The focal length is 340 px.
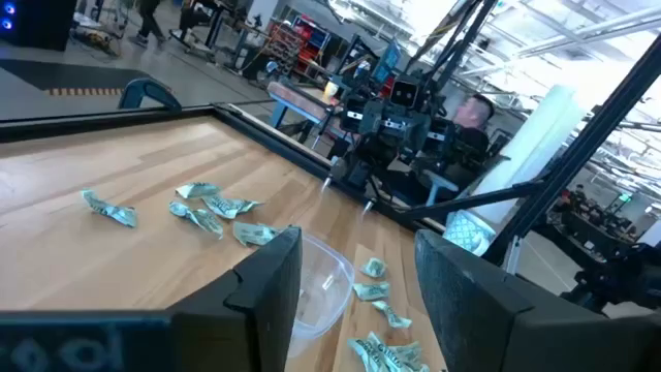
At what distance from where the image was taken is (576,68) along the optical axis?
414.9 cm

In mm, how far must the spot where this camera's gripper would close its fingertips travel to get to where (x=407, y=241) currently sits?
612

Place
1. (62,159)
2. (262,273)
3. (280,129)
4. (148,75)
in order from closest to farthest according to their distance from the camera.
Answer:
(262,273)
(62,159)
(280,129)
(148,75)

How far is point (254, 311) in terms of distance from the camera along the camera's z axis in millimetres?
60

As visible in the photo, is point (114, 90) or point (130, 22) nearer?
point (114, 90)

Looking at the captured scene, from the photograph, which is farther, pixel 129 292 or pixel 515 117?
pixel 515 117

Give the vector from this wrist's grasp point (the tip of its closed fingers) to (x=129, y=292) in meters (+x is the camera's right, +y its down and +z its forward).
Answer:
(-0.177, 0.066, 0.163)

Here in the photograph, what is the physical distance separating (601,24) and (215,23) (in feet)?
15.237

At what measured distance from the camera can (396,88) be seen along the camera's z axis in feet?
1.912

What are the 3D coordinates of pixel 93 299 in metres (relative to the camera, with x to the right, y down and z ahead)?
(-0.182, 0.083, 0.252)

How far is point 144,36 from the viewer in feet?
14.170

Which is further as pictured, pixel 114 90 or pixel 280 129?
pixel 114 90

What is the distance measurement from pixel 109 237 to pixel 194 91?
3.687 metres

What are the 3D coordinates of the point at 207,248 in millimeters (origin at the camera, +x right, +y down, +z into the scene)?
(-138, 65, 366)

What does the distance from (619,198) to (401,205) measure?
3.852 meters

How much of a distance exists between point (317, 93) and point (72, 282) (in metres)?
1.968

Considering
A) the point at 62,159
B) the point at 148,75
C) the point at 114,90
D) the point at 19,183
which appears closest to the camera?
the point at 19,183

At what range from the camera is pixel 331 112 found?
1759mm

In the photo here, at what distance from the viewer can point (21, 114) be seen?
1.884 metres

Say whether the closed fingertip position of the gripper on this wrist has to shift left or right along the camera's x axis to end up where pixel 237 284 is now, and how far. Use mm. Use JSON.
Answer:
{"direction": "left", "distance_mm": 30}

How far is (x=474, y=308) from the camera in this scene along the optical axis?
72 mm

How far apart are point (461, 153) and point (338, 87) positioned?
99.2 cm

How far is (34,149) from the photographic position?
363 mm

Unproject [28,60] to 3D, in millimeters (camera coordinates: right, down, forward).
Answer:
(-2299, -974, 2503)

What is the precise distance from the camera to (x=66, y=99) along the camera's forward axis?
7.466 feet

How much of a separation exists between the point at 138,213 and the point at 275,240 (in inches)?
12.87

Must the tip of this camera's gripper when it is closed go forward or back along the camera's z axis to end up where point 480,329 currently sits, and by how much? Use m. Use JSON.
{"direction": "back", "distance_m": 0.040}
